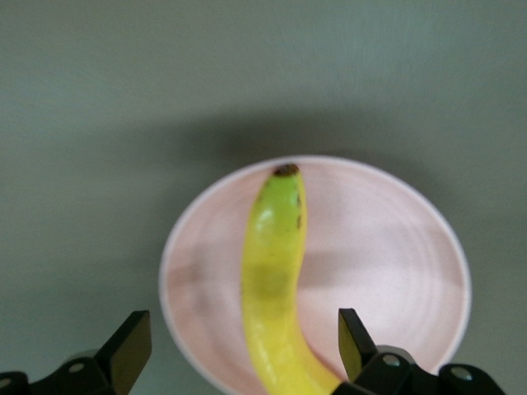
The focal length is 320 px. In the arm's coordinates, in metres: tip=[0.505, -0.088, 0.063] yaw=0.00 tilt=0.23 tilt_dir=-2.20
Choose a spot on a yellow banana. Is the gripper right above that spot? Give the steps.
Yellow banana: at (274, 279)
Spot straight below the gripper: (254, 279)
Offset right in the image ≈ 0.012 m
Offset up in the image ≈ 0.001 m
Image right, in the arm's axes = (cos(yaw), sin(yaw)) = (cos(0.00), sin(0.00)) = (1.000, 0.000)
Image up, in the arm's axes = (-sin(yaw), cos(yaw)) = (0.000, 1.000)
Move = offset right × image right + offset up × image up = 0.012 × (1.000, 0.000) + 0.001 × (0.000, 1.000) = (0.012, 0.001) m
New position = tip + move = (0.505, -0.088) + (0.012, 0.001) = (0.517, -0.087) m
Distance to move = √(0.012² + 0.001²) = 0.012 m
Lined up (within 0.02 m)? 0.012 < 0.02, so yes
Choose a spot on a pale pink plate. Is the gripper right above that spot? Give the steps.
Pale pink plate: at (387, 255)
Spot straight below the gripper: (254, 279)
Offset right in the image ≈ 0.084 m
Offset up in the image ≈ 0.008 m
Image right, in the arm's axes = (cos(yaw), sin(yaw)) = (cos(0.00), sin(0.00)) = (1.000, 0.000)
Image up, in the arm's axes = (-sin(yaw), cos(yaw)) = (0.000, 1.000)
Move = offset right × image right + offset up × image up = 0.084 × (1.000, 0.000) + 0.008 × (0.000, 1.000) = (0.084, 0.008) m
New position = tip + move = (0.505, -0.088) + (0.084, 0.008) = (0.589, -0.080) m
Distance to move = √(0.084² + 0.008²) = 0.084 m
Lined up (within 0.02 m)? 0.084 ≥ 0.02, so no
